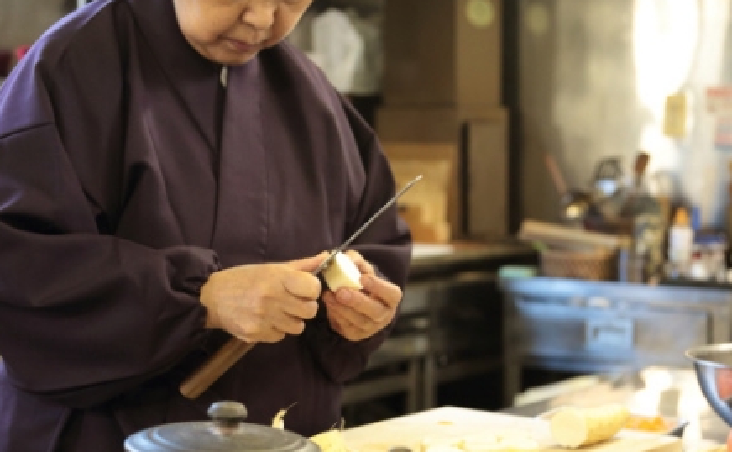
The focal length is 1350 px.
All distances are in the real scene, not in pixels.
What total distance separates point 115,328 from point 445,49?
3.07 meters

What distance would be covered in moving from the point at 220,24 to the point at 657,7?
3039 mm

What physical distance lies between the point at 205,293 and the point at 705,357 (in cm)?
88

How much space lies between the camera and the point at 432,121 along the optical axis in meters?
4.58

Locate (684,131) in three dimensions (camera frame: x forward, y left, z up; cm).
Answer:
(447, -106, 31)

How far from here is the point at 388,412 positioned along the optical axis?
418cm

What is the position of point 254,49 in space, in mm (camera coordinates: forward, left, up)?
(1828, 152, 240)

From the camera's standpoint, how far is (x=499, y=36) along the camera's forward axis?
475cm

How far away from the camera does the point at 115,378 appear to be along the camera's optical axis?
5.44 ft

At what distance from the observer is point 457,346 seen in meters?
4.17

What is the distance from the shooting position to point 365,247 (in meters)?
1.97

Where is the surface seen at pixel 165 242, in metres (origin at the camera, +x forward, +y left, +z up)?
(1.72, 0.26, -0.02)

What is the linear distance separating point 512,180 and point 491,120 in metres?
0.29

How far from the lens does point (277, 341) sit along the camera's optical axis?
5.87 feet

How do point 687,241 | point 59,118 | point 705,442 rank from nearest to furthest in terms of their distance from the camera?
point 59,118 → point 705,442 → point 687,241

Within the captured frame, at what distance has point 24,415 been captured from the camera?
5.66 ft

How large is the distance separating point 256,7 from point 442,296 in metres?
2.40

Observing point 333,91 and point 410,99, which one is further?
point 410,99

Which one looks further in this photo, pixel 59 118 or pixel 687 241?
pixel 687 241

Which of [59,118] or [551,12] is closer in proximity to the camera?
[59,118]

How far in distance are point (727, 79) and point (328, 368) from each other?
2.85 metres

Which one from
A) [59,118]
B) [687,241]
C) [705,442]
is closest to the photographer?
[59,118]

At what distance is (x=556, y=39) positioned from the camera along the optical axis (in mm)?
4751
